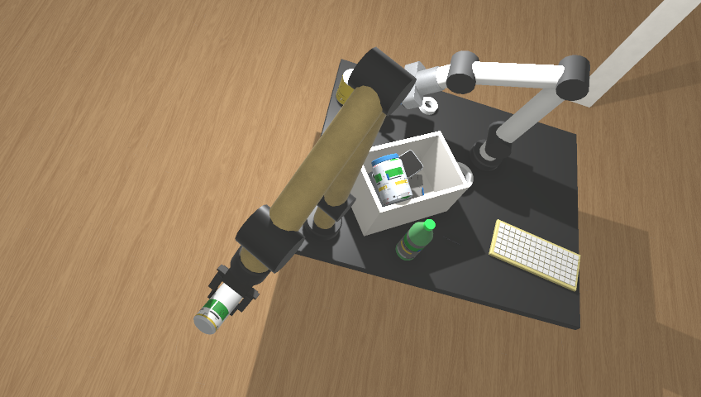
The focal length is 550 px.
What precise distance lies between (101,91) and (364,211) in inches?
56.46

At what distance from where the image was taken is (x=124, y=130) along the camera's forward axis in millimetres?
2309

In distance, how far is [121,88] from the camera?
239.5 centimetres

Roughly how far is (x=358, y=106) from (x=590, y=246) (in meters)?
2.062

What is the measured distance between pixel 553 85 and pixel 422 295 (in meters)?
1.102

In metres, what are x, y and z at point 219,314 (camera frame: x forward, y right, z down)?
(1.126, -0.268, 0.237)

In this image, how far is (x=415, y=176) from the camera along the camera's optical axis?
1760mm

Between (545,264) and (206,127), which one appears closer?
(545,264)

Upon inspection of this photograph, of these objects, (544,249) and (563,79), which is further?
(544,249)

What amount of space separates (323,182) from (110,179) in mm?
1545

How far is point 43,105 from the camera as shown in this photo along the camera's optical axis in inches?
89.38

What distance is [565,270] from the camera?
5.778 feet

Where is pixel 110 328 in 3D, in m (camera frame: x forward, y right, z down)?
(1.957, -0.852, 0.462)

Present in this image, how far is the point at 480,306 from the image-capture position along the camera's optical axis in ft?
7.706

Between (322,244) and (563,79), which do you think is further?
(322,244)

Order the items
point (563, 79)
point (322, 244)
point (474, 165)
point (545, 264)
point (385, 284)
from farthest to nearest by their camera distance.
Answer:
point (385, 284) > point (474, 165) > point (545, 264) > point (322, 244) > point (563, 79)

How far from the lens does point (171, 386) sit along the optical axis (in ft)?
6.305

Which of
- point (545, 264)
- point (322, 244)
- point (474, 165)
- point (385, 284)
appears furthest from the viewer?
point (385, 284)

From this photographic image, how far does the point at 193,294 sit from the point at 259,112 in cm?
88.6

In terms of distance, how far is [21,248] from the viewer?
6.571 feet

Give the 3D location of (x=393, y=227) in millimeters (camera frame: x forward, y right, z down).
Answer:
(1691, 131, 87)

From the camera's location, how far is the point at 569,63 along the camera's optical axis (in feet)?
4.879

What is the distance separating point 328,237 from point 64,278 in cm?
106.2
